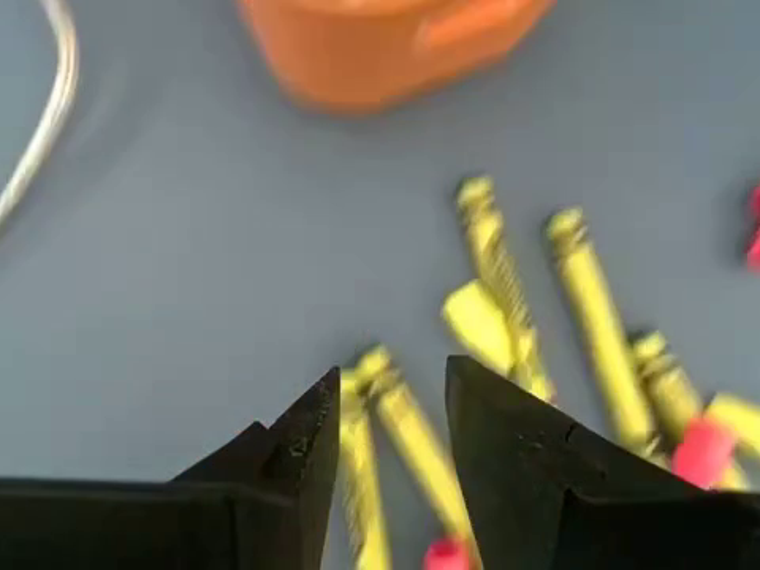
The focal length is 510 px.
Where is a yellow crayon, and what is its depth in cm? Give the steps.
Location: (585, 282)
Endpoints: (559, 212), (644, 449)
Apparent size = sqrt((644 - 559)^2 + (449 - 212)^2) = 252 px
Physical size: about 7.1 cm
Distance from the camera = focal length * physical size / apparent size = 510 * 7.1 / 252 = 14.4 cm
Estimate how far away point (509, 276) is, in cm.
14.7
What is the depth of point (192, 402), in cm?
14.2
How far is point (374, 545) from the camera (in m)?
0.131
